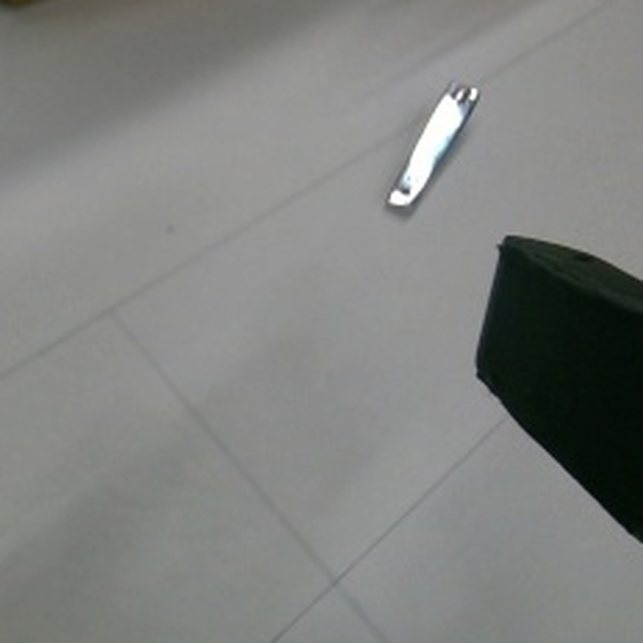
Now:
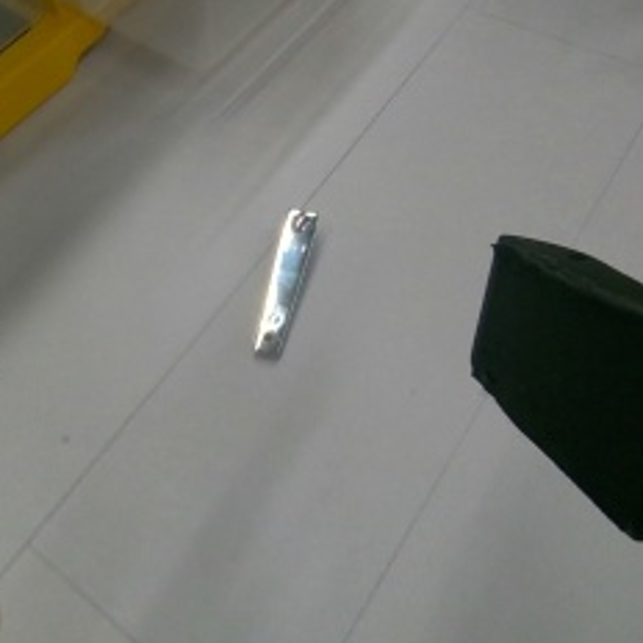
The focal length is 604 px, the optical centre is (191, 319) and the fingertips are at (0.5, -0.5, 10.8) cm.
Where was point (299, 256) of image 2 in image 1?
[453, 127]
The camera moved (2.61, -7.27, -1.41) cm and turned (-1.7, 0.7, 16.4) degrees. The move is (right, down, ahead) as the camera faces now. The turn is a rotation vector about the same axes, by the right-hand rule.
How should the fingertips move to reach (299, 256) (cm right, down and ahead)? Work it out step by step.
Same point in image 1: (453, 127)
Lens distortion: small
With the camera's turn undone = (453, 127) rotated by (1.7, -0.7, -16.4) degrees = (380, 42)
Shift in y = 42 - 256 = -214 px
Pixels from centre = 42 - 319 = -277 px
Depth = (focal length * move down - pixels from centre * move ahead) / shift = (604 * (-7.27) - (-277) * (-1.41)) / (-214) = (-4391.08 - 390.57) / (-214) = -4781.65 / (-214) = 22.3 cm
Right of the camera = (x - centre x) * depth / focal length = (299 - 191) * 22.3 / 604 = 4.0 cm
Down from the camera = (y - centre y) * depth / focal length = (256 - 319) * 22.3 / 604 = -2.3 cm
From the fingertips = (right, down, depth) - fingertips = (4.0, -2.3, 22.3) - (0.5, -0.5, 10.8) = (3.5, -1.8, 11.5) cm
Between the fingers? no
